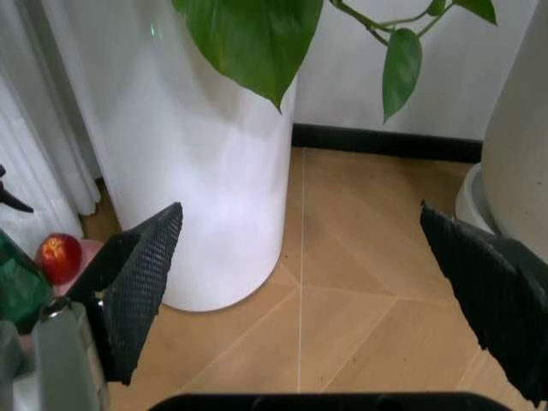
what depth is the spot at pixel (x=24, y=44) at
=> 45.2 cm
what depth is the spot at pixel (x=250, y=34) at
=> 23.8 cm
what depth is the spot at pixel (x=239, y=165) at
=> 39.8 cm
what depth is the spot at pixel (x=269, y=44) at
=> 24.5 cm
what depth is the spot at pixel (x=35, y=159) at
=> 49.0 cm
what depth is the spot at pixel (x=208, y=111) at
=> 34.6 cm
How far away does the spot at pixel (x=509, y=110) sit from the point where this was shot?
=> 52.1 cm
